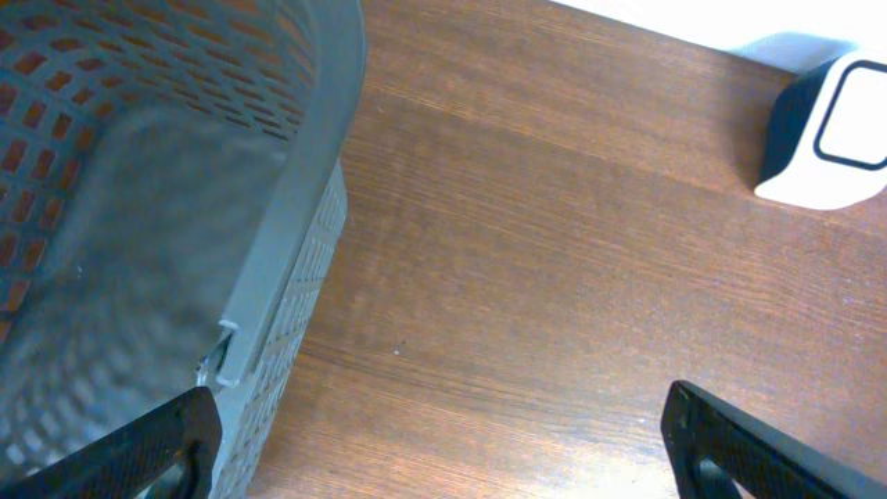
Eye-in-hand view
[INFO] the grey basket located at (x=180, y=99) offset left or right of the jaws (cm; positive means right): -23.5
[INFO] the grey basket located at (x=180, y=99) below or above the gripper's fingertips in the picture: above
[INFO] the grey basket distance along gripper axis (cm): 34.3
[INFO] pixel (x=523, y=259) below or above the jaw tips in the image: above
